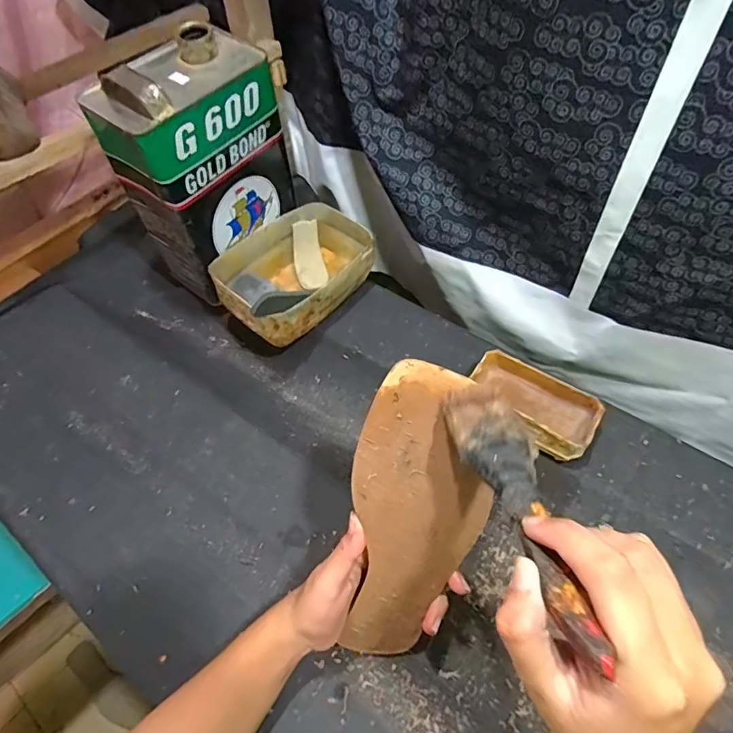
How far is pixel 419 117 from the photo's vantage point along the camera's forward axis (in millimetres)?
648

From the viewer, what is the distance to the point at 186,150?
46.6 cm

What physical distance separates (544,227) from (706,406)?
0.359m

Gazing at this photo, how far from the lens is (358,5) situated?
0.584m

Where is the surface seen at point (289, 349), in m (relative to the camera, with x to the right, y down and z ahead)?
(-0.094, -0.020, 0.604)

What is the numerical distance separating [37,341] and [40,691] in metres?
0.982

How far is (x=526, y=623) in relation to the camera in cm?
19.5

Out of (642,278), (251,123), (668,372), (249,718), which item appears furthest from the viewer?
(668,372)

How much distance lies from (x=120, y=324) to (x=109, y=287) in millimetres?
98

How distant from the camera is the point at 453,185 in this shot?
0.680 metres

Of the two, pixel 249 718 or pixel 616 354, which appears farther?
pixel 616 354

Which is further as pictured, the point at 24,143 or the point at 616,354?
the point at 616,354

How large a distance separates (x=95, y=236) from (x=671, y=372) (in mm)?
820

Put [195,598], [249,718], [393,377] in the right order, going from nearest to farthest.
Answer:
[393,377], [249,718], [195,598]

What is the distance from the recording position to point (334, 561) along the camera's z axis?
32.8cm

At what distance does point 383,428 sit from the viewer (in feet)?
1.009

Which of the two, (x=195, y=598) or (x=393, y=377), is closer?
(x=393, y=377)

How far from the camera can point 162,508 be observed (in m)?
0.480

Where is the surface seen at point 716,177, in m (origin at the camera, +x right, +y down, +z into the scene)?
(0.334, -0.180, 0.473)

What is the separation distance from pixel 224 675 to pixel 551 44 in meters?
0.605

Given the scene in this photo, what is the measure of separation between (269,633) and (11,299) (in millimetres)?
545

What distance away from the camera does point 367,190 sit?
2.827ft

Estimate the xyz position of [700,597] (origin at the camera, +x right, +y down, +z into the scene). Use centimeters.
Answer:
(28.7, 19.9, 42.8)
